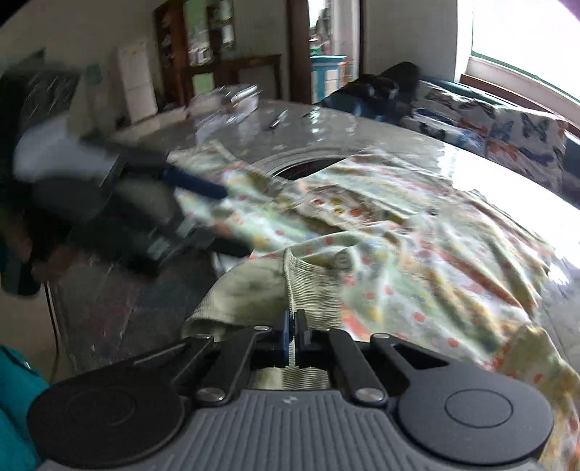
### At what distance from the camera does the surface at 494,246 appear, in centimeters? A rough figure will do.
23 centimeters

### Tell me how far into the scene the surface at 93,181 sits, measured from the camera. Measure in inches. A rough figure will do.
5 inches

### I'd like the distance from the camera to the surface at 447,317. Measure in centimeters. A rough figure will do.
18 centimeters

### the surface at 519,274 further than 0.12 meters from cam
yep

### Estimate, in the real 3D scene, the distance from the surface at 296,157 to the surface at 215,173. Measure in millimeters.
131 millimeters

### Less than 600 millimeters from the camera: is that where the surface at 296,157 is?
yep

